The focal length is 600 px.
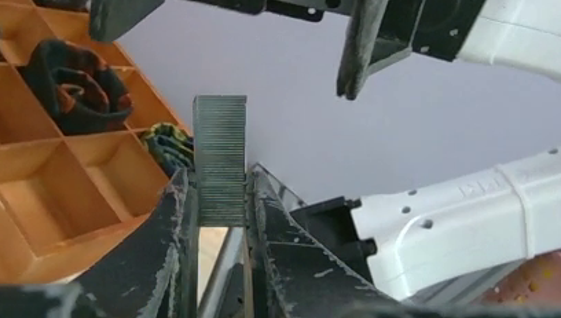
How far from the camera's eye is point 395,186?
774mm

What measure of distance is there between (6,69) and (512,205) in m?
0.392

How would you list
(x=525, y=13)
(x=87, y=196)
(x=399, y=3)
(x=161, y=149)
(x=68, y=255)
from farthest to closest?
(x=161, y=149)
(x=87, y=196)
(x=68, y=255)
(x=525, y=13)
(x=399, y=3)

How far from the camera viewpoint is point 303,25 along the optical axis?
69.9 centimetres

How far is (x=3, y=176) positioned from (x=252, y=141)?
38.0cm

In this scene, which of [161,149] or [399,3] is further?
[161,149]

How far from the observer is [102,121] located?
486 millimetres

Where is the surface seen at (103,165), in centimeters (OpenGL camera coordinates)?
(-15.9, -0.6, -52.3)

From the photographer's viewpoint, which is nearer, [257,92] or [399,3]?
[399,3]

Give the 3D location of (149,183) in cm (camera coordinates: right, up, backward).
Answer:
(-11.6, -2.1, -51.8)

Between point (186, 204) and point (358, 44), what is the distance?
2.61 inches

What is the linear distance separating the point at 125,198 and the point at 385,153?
1.176 feet

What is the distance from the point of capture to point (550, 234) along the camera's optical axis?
1.347ft

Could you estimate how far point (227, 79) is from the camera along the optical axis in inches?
29.01

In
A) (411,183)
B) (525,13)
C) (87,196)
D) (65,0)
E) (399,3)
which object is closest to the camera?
(399,3)

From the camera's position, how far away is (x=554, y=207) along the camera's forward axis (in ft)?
1.319

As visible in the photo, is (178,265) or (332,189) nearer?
(178,265)

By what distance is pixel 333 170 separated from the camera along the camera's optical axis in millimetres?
775

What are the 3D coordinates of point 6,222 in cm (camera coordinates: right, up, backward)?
(-17.3, -4.0, -36.2)

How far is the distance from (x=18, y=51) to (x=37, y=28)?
3.0 cm

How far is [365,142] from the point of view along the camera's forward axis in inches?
29.70

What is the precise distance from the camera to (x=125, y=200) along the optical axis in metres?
0.521

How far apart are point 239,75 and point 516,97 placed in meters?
0.324
